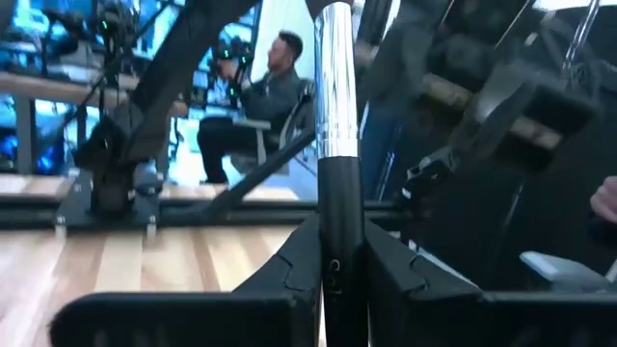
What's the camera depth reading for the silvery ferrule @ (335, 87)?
95 millimeters
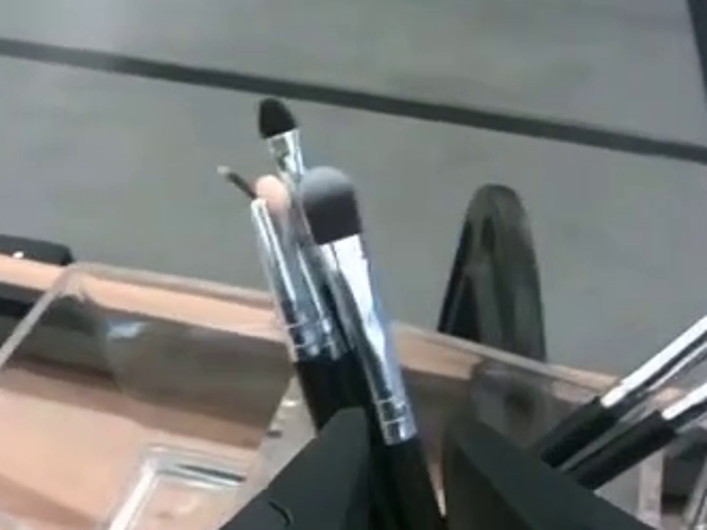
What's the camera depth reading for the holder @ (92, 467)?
200 millimeters
